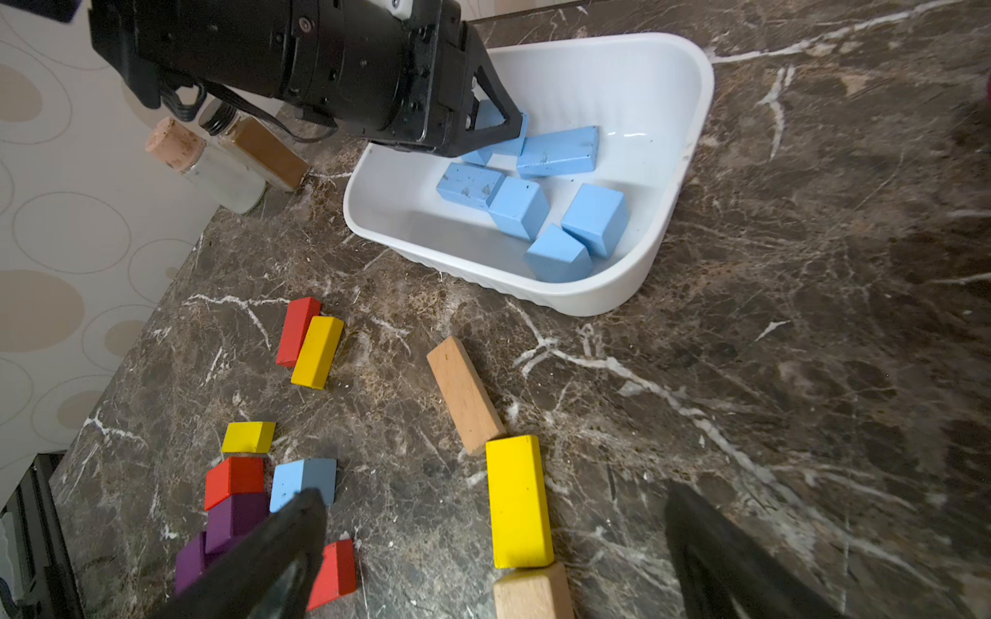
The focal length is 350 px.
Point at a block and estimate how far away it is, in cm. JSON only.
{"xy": [469, 405], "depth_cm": 22.6}
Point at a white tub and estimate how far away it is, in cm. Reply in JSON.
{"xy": [631, 84], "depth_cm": 23.0}
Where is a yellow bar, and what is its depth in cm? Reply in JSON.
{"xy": [325, 329], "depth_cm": 31.2}
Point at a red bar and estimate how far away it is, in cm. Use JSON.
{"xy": [304, 308], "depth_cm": 33.5}
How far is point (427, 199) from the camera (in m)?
0.33
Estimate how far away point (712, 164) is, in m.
0.23
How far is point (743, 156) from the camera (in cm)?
22.3
